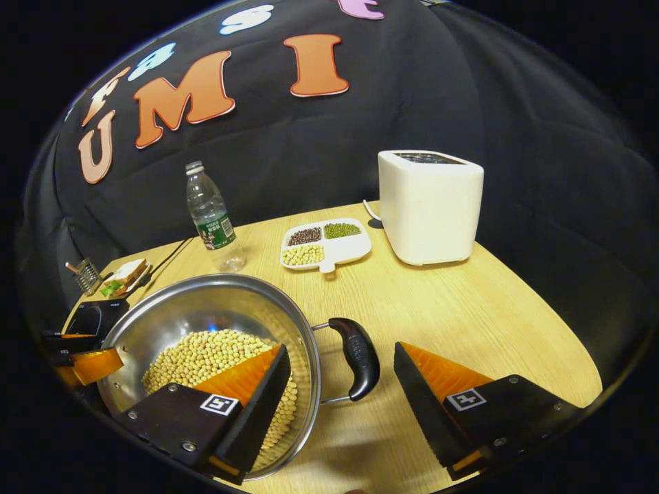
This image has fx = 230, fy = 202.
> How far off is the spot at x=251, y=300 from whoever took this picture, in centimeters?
21.6 centimeters
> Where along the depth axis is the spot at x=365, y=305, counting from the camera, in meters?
0.260 meters
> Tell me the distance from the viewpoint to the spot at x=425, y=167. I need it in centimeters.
22.2 centimeters
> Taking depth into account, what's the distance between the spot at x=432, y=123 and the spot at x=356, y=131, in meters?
0.251 meters
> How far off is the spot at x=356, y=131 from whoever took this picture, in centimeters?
53.6 centimeters
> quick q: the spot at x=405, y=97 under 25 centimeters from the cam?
No
